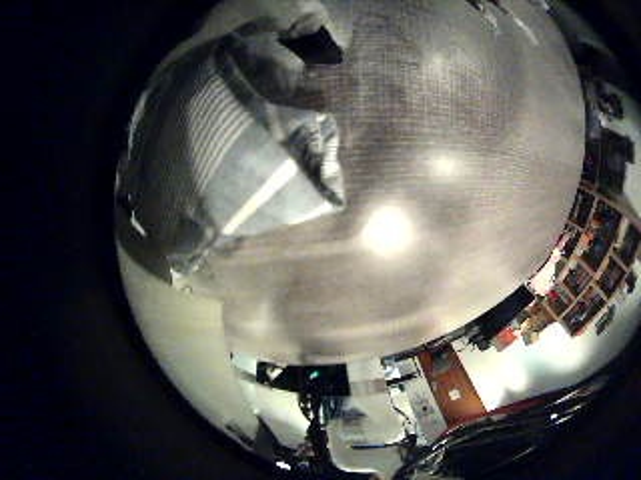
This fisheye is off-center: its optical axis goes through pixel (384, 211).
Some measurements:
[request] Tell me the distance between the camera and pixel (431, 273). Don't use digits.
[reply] twelve centimetres
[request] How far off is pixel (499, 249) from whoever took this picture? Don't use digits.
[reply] fourteen centimetres
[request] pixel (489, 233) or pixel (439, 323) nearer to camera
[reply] pixel (489, 233)
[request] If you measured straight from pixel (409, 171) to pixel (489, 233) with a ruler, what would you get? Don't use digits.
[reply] ten centimetres
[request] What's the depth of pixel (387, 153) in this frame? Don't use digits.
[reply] seven centimetres
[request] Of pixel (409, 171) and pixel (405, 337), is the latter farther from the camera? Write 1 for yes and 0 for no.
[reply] 1
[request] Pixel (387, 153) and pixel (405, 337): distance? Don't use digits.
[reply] twenty-five centimetres
